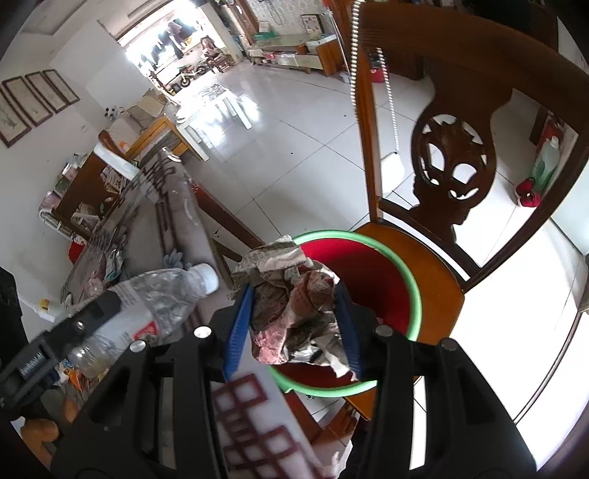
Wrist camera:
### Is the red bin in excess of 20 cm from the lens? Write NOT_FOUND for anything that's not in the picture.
yes

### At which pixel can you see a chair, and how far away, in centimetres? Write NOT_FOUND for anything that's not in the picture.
[438, 295], 44.3 cm

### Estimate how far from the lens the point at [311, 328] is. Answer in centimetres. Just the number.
10.9

